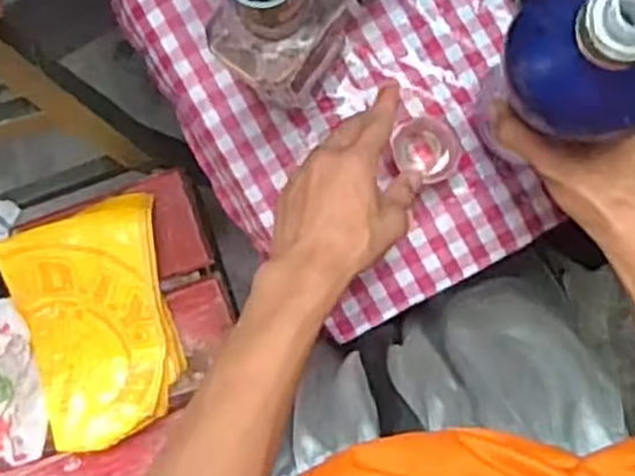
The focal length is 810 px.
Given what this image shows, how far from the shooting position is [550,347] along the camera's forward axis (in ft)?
1.908

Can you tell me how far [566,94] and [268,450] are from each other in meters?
0.236

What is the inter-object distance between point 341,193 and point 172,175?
438 mm

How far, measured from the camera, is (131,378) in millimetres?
883

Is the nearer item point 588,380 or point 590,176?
point 590,176

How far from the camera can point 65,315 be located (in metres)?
0.882

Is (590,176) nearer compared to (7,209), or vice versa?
(590,176)

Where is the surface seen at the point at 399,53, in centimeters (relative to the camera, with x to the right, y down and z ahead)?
(6.4, -14.5, 61.9)

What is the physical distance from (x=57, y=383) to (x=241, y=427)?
1.803 ft

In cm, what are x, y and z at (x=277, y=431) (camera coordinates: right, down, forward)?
(-2.1, 10.0, 43.4)

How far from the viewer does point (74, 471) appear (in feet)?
2.979

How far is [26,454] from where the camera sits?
92.2 centimetres

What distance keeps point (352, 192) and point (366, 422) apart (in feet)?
0.451

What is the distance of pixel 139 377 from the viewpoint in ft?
2.890

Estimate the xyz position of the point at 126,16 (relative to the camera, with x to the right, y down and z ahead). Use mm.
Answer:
(-156, -180, 636)

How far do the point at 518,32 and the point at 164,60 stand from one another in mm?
316

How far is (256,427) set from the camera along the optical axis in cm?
42.1

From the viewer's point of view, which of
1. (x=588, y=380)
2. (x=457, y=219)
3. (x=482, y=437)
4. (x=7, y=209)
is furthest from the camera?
(x=7, y=209)

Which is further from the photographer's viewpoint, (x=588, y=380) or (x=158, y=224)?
(x=158, y=224)

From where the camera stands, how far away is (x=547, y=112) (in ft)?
1.363

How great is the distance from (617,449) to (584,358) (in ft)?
0.292

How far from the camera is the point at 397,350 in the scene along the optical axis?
1.892 ft

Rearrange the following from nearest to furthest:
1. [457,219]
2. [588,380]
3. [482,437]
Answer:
1. [482,437]
2. [588,380]
3. [457,219]
